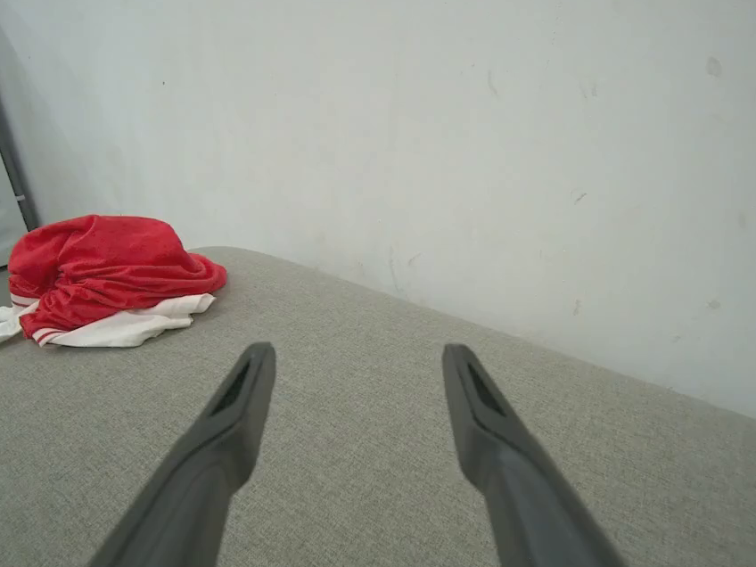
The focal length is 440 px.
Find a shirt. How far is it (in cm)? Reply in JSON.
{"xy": [95, 275], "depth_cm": 40.1}
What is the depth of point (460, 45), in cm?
48.8
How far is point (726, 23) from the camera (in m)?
0.351
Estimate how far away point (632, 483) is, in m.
0.275
